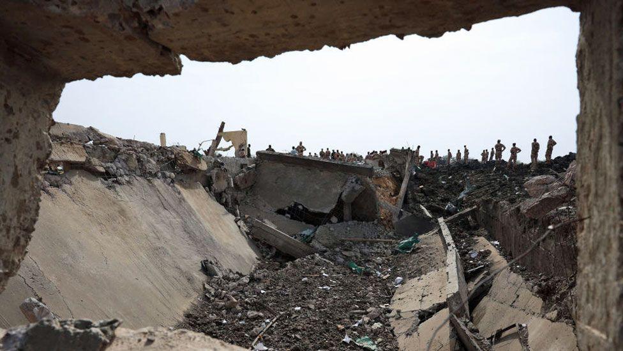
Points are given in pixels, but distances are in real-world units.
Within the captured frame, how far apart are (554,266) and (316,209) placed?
7.32 meters

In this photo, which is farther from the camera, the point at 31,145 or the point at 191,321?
the point at 191,321

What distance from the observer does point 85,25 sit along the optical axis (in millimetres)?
2342

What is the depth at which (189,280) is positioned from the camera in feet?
21.7

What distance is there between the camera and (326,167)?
1214cm

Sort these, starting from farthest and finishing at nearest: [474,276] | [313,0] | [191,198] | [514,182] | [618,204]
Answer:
[514,182] → [191,198] → [474,276] → [313,0] → [618,204]

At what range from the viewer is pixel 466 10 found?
2.06 m

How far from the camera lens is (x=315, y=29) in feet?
7.48

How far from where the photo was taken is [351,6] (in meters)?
2.04

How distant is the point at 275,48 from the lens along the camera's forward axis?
2539mm

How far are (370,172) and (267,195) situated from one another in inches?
120

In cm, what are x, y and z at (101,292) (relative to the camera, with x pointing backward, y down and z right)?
(-500, 142, -255)

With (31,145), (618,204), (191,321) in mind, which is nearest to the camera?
(618,204)

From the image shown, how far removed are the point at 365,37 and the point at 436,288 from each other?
5255mm

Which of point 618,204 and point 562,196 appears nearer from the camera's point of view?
point 618,204

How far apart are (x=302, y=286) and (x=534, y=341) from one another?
3881 mm

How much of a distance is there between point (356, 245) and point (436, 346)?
17.9 ft

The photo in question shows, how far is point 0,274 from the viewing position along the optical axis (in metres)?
2.74

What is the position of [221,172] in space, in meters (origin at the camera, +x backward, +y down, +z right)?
(-10.38, -0.06, -2.27)

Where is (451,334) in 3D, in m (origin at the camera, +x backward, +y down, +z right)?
(-4.84, 1.87, 1.65)

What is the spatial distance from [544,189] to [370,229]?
6.11 metres

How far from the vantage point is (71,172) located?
6289mm

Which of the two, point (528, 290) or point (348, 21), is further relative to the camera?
point (528, 290)
